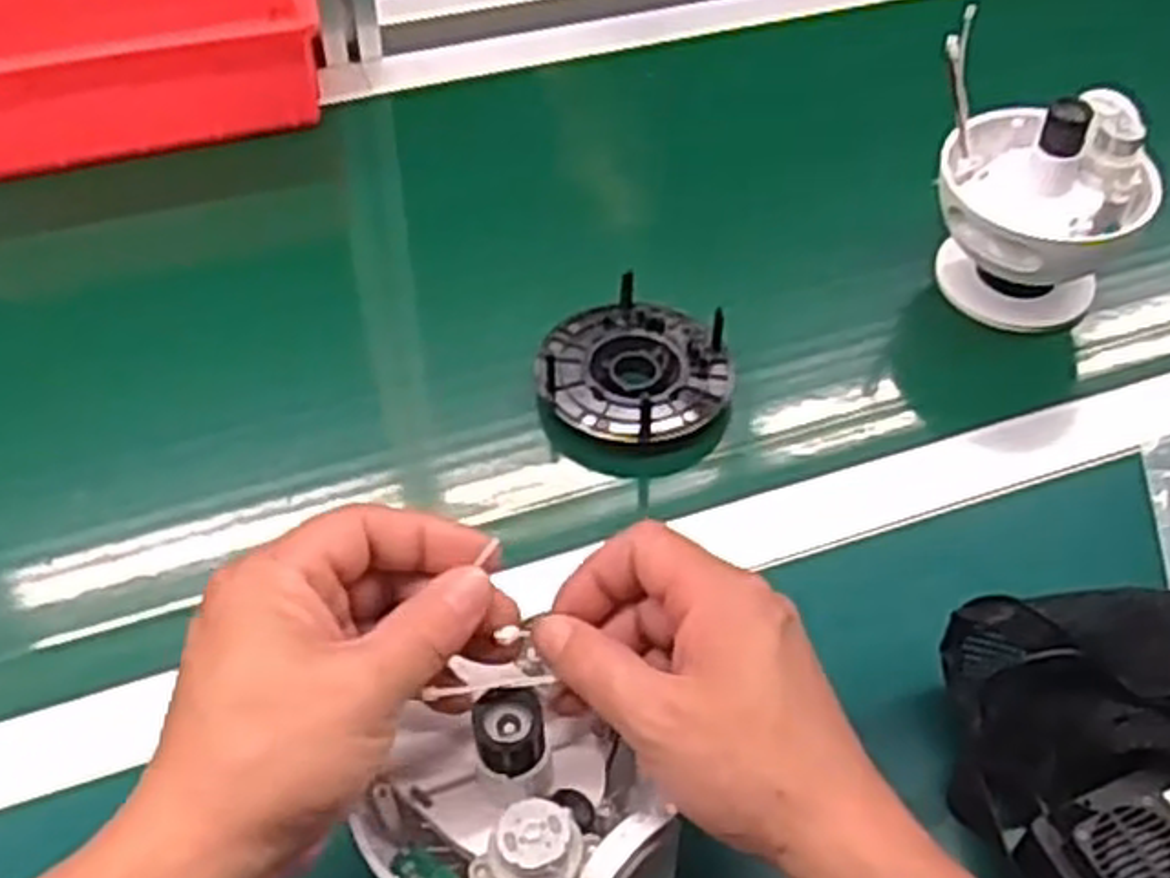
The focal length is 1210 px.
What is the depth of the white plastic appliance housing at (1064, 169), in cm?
66.4
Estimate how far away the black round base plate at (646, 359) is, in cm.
64.4
